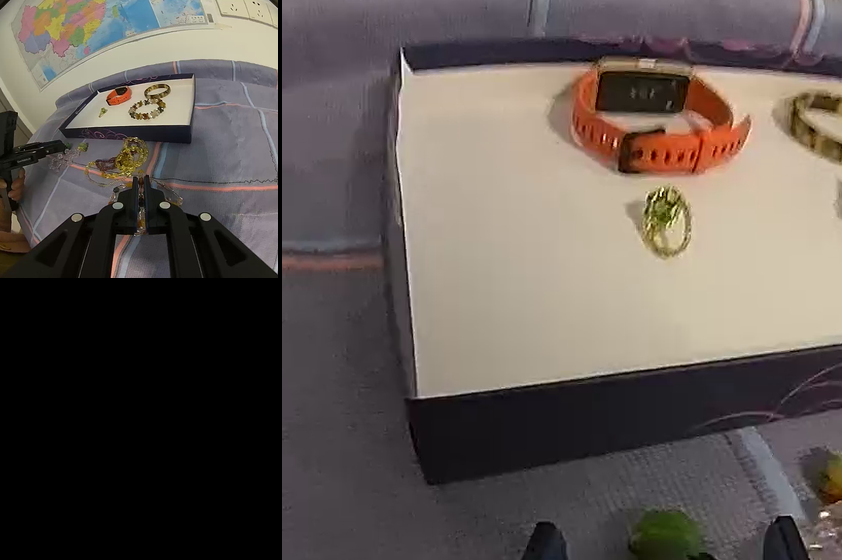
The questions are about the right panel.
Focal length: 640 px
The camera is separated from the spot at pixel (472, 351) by 17.0 centimetres.
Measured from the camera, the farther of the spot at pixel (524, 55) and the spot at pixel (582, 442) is the spot at pixel (524, 55).
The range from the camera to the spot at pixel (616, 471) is 14.7 centimetres.
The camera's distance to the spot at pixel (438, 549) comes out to 12.9 centimetres.
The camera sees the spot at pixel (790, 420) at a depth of 16.2 centimetres.
